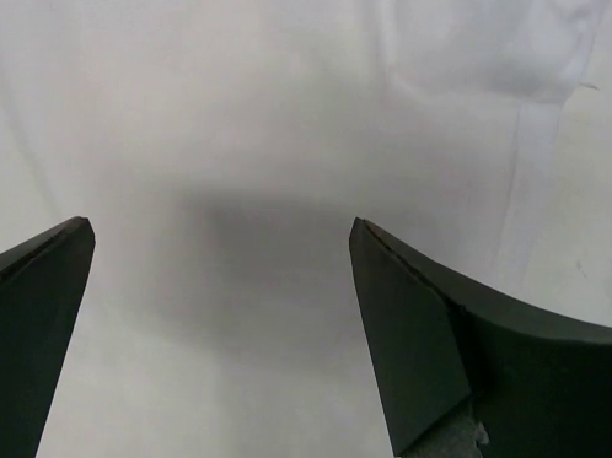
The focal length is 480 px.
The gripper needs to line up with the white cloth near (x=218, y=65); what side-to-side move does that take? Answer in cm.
left: 0.5 centimeters
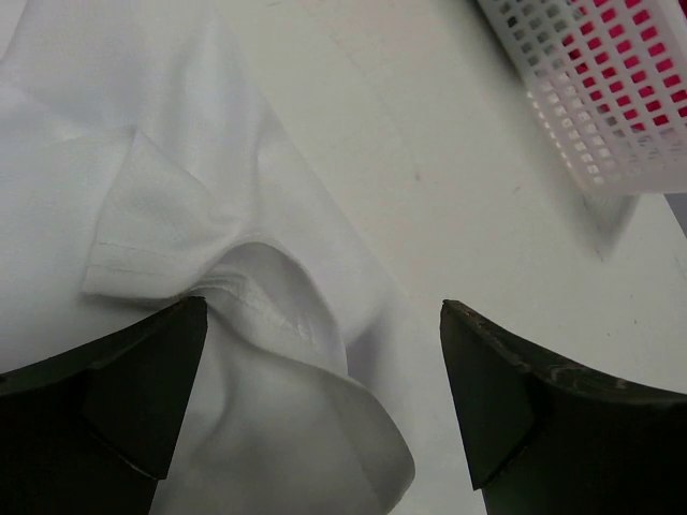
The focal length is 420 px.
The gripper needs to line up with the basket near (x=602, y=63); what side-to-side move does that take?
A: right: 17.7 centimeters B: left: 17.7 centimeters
A
